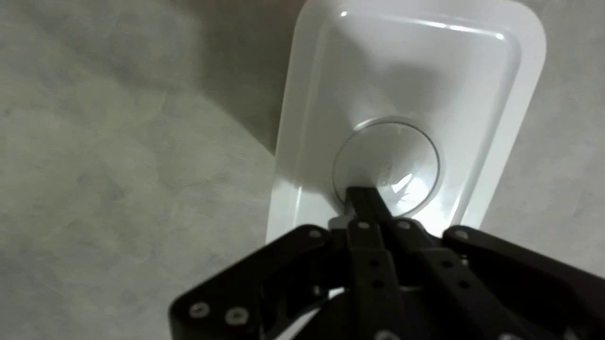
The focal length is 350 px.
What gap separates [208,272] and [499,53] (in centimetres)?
34.5

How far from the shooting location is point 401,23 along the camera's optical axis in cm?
14.1

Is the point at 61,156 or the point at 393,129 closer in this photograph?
the point at 393,129

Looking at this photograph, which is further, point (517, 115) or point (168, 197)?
point (168, 197)

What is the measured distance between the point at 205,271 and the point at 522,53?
351 millimetres

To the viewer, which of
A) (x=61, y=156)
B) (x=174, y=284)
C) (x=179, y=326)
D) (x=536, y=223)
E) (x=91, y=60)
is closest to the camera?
(x=179, y=326)

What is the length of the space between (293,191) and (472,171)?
0.086 m

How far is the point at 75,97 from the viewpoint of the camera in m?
0.310

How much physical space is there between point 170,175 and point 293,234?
255mm

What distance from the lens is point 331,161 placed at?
165 mm

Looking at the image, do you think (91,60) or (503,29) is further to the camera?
(91,60)

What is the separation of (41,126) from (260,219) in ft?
0.723

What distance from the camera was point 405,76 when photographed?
150 millimetres

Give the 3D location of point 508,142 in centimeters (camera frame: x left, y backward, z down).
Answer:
(-9.3, -15.7, -1.3)

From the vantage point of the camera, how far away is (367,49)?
145 mm

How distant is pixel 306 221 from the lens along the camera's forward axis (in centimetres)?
17.7

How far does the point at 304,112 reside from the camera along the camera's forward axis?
15.5cm

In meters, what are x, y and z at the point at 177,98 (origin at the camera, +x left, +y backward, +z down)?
(0.113, -0.311, -0.065)

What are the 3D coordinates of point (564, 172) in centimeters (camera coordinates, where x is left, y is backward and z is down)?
(-25.4, -33.9, 0.1)

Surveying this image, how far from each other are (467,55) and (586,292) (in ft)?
0.317

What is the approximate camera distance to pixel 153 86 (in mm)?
307

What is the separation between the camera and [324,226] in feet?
0.582

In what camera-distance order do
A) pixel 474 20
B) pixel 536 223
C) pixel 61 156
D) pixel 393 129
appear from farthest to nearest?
pixel 536 223 > pixel 61 156 > pixel 393 129 > pixel 474 20
